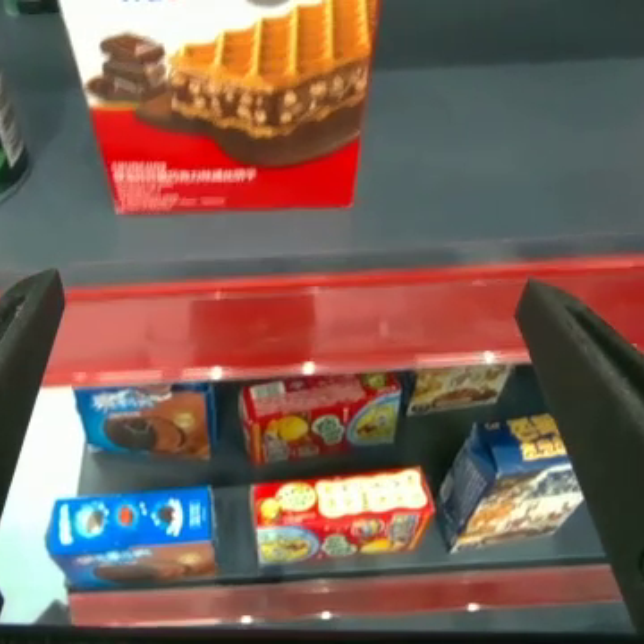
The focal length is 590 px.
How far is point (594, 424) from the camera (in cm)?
9.8
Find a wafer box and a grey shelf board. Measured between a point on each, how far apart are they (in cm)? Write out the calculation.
Wafer box: at (226, 81), depth ≈ 18.6 cm
Grey shelf board: at (591, 127), depth ≈ 26.2 cm
Difference across the image ≈ 16.4 cm
Depth difference = 26.2 − 18.6 = 7.6 cm
Straight-line distance = √(difference across the image² + depth difference²) = √(16.4² + 7.6²) = 18.1 cm
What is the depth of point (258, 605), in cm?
49.3
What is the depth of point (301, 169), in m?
0.211
